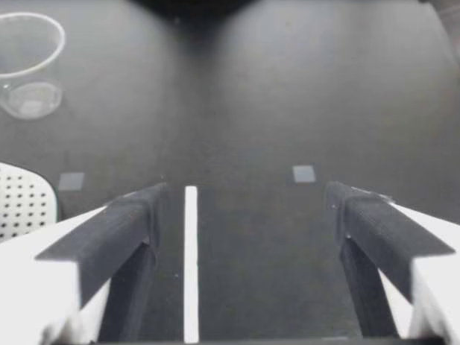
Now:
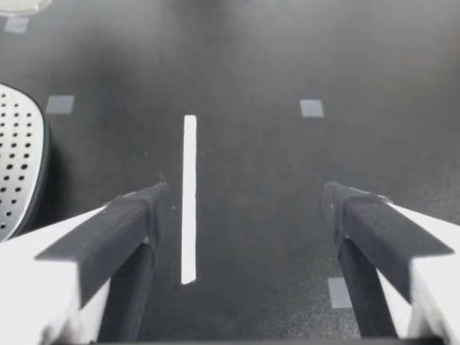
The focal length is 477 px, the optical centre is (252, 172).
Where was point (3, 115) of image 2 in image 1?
[19, 195]
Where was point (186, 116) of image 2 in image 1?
[186, 187]
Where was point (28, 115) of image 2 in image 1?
[43, 194]
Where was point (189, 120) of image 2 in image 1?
[190, 190]
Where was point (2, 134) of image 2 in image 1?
[19, 212]
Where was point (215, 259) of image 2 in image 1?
[217, 323]
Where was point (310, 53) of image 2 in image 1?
[300, 122]
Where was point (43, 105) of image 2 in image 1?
[56, 183]
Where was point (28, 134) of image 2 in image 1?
[42, 211]
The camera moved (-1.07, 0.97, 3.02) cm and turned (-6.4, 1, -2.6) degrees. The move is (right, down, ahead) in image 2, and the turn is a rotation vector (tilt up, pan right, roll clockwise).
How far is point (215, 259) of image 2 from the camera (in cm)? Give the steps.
Same point in image 1: (217, 323)
Lens distortion: small
Corrected for the turn = (217, 323) rotated by (6.4, -1, 2.6) degrees = (204, 264)
Shift in x = 204 - 215 = -11 px
Pixels from centre = 204 - 252 = -48 px
Depth = (focal length * move right - pixels from centre * move ahead) / shift = (477 * (-1.07) - (-48) * 3.02) / (-11) = (-510.39 - (-144.96)) / (-11) = -365.43 / (-11) = 33.2 cm
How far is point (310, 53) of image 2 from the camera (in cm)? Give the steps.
Same point in image 1: (300, 122)
Lens distortion: small
Corrected for the turn = (300, 122) rotated by (6.4, -1, 2.6) degrees = (296, 70)
Shift in y = 70 - 53 = 17 px
Pixels from centre = 70 - 172 = -102 px
Depth = (focal length * move down - pixels from centre * move ahead) / shift = (477 * 0.97 - (-102) * 3.02) / 17 = (462.69 - (-308.04)) / 17 = 770.73 / 17 = 45.3 cm
